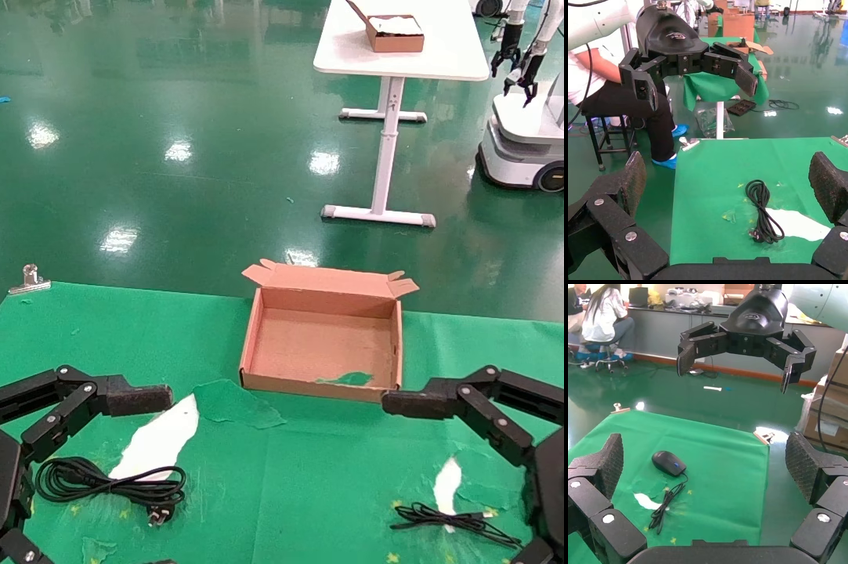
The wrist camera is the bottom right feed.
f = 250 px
lens-to-mouse at (669, 463) distance	70.0 cm
estimated width of the mouse at (669, 463)	5.7 cm
true length of the mouse at (669, 463)	9.8 cm
